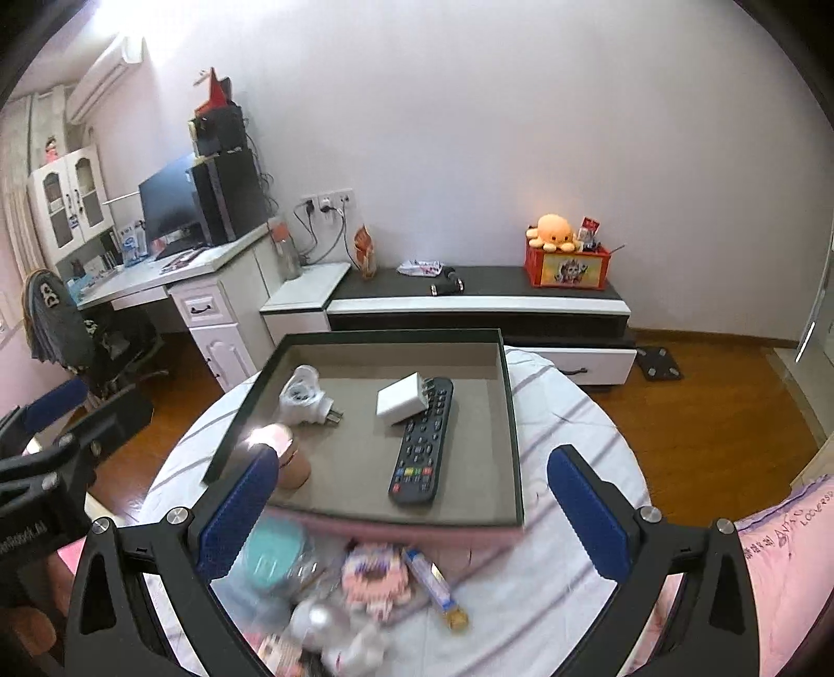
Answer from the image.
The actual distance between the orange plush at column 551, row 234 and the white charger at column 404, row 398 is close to 41 inches.
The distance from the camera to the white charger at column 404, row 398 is 13 inches.
